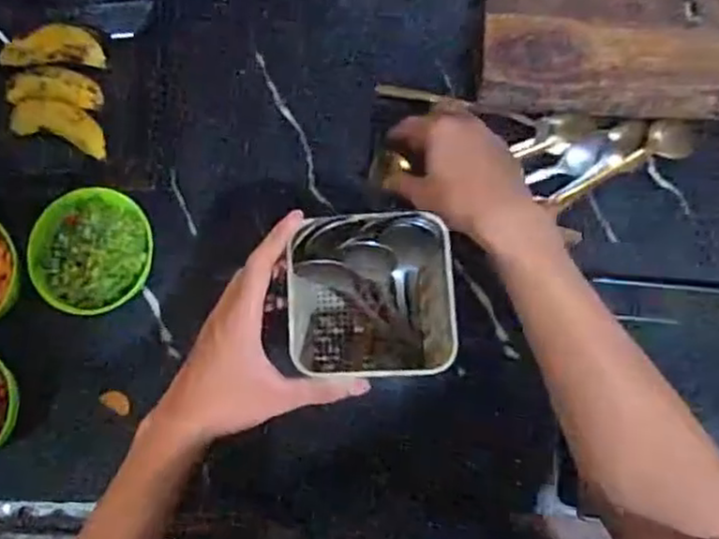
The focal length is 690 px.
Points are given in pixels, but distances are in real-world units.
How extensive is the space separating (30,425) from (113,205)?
20.8cm

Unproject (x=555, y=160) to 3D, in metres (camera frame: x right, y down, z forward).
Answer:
(0.167, -0.095, 0.645)

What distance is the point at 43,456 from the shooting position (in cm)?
56.9

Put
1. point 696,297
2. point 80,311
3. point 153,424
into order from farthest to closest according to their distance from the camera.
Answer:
point 696,297
point 80,311
point 153,424

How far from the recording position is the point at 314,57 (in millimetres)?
685

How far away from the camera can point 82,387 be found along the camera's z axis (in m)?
0.580

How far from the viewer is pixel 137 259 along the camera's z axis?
0.593 meters

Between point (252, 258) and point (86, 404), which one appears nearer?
point (252, 258)

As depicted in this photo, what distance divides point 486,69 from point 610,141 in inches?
4.98

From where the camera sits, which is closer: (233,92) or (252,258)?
(252,258)

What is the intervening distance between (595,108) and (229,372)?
403mm

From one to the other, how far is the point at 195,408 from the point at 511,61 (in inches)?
16.12

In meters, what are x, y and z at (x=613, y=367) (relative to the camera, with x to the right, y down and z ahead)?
(0.153, 0.062, 0.456)

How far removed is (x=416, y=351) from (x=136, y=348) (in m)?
0.248

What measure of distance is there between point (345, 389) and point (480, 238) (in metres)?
0.144

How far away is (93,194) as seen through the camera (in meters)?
0.593

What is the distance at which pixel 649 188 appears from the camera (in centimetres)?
65.3

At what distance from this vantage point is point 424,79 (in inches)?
27.20

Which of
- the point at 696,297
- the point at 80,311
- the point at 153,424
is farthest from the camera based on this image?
the point at 696,297

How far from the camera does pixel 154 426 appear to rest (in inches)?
18.37

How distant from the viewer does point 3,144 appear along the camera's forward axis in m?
0.662

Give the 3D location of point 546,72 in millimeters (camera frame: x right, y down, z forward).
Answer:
(160, -172, 646)

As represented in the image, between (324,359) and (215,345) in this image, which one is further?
(324,359)
